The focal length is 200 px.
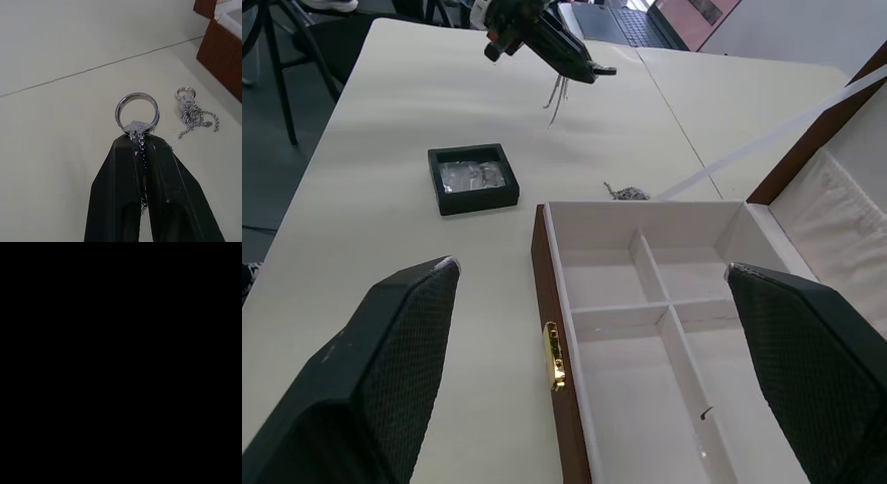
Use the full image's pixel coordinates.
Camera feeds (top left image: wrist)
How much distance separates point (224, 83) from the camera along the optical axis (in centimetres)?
21.8

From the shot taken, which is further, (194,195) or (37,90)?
(37,90)

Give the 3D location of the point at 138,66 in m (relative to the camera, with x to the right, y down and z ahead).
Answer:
(0.023, -0.070, 0.255)

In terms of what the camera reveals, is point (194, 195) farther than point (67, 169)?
No

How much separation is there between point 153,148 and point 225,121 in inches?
6.37

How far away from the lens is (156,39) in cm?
28.3

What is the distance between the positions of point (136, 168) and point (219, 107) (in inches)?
7.15

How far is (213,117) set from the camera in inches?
8.15

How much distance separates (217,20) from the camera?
20.2cm

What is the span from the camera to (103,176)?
6.8 centimetres

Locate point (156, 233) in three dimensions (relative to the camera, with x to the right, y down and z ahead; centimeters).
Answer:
(1.3, 4.0, 7.0)

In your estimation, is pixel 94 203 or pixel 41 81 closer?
pixel 94 203

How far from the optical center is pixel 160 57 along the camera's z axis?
26.2cm

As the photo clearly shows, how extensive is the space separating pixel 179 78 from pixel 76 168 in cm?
15.7

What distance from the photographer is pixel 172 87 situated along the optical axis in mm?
233

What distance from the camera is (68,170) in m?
0.182

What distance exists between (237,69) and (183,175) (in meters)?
0.174
